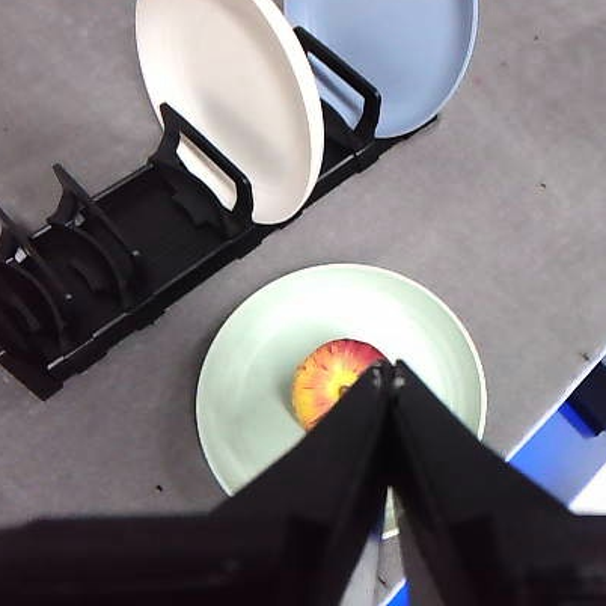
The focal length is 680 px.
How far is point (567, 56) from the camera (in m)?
0.678
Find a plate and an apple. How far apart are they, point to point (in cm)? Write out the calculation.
Plate: at (220, 55), depth ≈ 51.5 cm
Apple: at (327, 373), depth ≈ 43.6 cm
Gap in the image plane ≈ 24.1 cm
Depth gap = 51.5 − 43.6 = 7.9 cm
Distance = √(gap in the image plane² + depth gap²) = √(24.1² + 7.9²) = 25.4 cm
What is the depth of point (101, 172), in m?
0.587
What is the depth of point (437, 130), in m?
0.623
